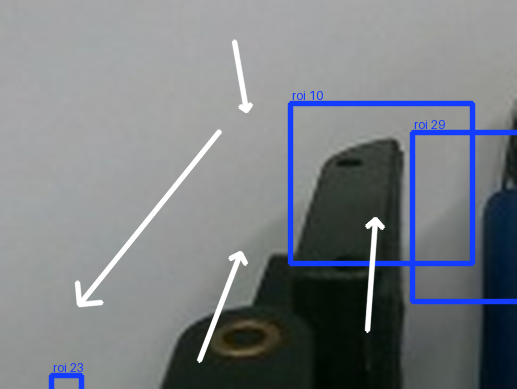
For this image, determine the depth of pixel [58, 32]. 142 millimeters.
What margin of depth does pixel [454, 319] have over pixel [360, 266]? 28 millimeters.
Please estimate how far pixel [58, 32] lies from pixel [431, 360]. 81 millimeters.
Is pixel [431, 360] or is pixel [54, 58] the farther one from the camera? Pixel [54, 58].
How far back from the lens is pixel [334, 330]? 76 millimeters.
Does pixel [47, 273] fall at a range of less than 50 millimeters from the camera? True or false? False.
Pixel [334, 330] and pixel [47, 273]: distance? 57 millimeters.
